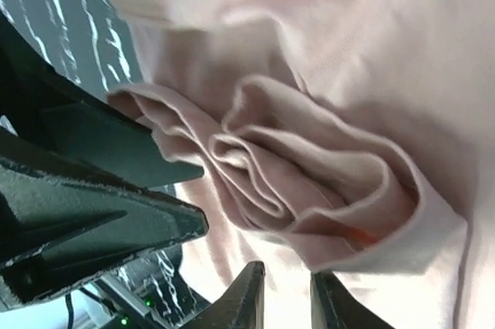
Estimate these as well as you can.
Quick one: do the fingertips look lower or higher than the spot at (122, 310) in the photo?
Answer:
higher
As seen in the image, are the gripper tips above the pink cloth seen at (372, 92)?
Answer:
no
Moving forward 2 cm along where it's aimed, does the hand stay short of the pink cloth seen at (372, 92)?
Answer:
yes
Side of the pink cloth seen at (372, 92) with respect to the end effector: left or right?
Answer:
right
